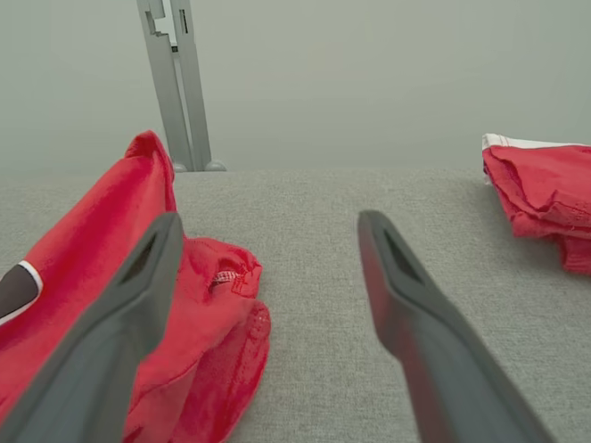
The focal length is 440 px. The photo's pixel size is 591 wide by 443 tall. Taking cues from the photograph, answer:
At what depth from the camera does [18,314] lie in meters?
0.195

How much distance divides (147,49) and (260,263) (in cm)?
50.8

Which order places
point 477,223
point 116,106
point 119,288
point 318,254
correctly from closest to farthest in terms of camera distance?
1. point 119,288
2. point 318,254
3. point 477,223
4. point 116,106

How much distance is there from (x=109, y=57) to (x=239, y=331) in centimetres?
60.8

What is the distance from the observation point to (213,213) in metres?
0.381

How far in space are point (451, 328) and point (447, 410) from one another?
0.015 meters

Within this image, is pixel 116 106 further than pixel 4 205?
Yes

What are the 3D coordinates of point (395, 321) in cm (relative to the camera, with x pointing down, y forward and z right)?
(1.8, 8.6, 1.8)

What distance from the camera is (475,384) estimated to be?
69 mm

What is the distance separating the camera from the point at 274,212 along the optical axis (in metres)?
0.384

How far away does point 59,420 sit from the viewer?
60mm

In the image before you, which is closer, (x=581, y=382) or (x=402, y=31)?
(x=581, y=382)

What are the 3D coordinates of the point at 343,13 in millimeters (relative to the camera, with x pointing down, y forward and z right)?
(-309, 642, 71)

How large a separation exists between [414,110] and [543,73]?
7.68 inches

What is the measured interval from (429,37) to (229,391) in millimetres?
615

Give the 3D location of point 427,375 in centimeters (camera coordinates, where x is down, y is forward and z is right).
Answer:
(2.4, 7.3, 2.0)

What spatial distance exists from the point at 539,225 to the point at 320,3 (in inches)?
19.22

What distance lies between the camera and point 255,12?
642 millimetres

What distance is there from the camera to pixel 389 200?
0.399 m

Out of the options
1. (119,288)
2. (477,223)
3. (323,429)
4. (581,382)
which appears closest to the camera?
(119,288)

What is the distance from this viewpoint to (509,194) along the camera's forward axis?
0.326m

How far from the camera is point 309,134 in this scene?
75.0cm

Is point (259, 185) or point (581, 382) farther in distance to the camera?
point (259, 185)
